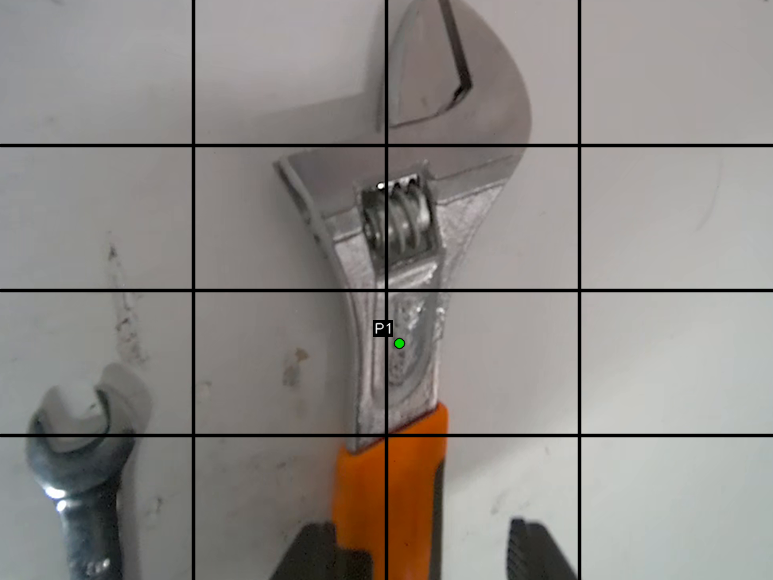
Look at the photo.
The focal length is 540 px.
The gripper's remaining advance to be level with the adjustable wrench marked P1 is nineteen millimetres.
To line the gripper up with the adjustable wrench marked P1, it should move four millimetres to the left and twenty-eight millimetres up.
